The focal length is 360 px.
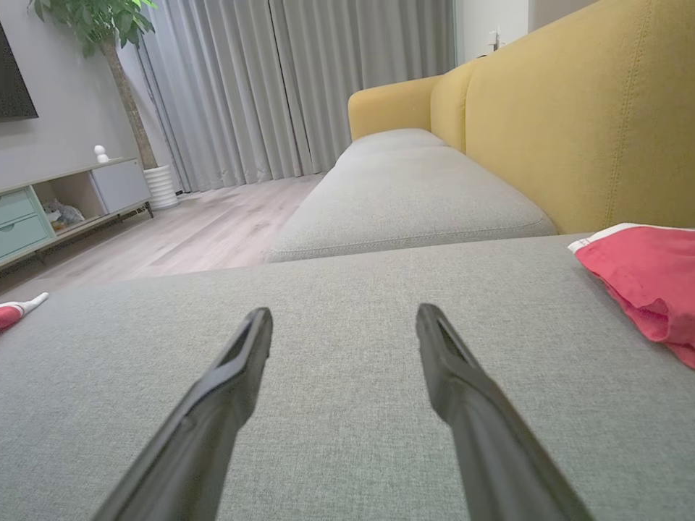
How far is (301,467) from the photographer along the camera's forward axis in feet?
0.64

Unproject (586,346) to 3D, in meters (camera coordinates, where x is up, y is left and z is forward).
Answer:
(-0.061, -0.167, 0.247)

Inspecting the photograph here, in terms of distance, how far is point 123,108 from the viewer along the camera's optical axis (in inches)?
129.27

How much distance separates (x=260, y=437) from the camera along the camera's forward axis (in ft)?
0.71

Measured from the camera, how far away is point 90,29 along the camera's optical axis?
2759 mm

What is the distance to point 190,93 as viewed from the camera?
368.2 centimetres

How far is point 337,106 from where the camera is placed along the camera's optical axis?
11.859ft

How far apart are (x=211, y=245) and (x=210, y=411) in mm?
2070

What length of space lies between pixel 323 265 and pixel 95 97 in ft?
11.58

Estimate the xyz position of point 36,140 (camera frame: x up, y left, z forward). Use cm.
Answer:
(83.7, 214.8, 242.2)

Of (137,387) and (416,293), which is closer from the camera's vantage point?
(137,387)

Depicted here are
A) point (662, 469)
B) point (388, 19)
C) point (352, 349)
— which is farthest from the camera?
point (388, 19)

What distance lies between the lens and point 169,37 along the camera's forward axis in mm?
3520

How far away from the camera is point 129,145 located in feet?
10.78

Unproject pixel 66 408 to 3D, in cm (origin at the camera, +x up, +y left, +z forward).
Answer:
(-12.0, 22.9, 27.1)

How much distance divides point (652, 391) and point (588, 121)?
511 mm

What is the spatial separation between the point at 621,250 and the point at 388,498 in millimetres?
275

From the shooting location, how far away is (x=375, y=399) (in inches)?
9.06

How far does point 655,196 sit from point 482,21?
7.515 feet

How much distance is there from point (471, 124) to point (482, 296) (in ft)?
4.24

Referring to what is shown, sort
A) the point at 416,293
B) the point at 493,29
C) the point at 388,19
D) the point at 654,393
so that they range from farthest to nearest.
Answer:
the point at 388,19, the point at 493,29, the point at 416,293, the point at 654,393

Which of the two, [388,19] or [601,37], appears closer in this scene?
[601,37]
